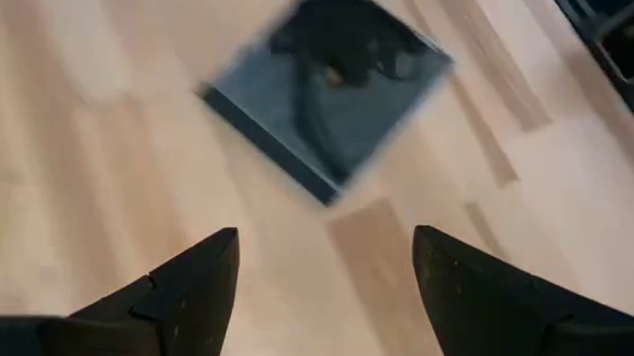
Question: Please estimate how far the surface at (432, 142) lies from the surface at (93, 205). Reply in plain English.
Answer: The distance from the surface at (432, 142) to the surface at (93, 205) is 24.0 cm.

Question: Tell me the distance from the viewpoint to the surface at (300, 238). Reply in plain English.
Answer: Looking through the camera, the surface at (300, 238) is about 25.9 cm away.

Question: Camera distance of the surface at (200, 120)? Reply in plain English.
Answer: The surface at (200, 120) appears at a camera distance of 27.6 cm.

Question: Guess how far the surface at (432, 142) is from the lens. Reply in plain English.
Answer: Seen from the camera, the surface at (432, 142) lies at a depth of 27.9 cm.

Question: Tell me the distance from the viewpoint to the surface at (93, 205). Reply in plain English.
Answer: The surface at (93, 205) appears at a camera distance of 25.8 cm.

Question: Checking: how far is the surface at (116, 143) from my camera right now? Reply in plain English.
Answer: The surface at (116, 143) appears at a camera distance of 26.9 cm.

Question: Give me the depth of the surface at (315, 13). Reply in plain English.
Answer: The estimated depth of the surface at (315, 13) from the camera is 30.0 cm.

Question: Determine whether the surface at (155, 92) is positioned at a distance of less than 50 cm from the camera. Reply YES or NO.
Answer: YES.

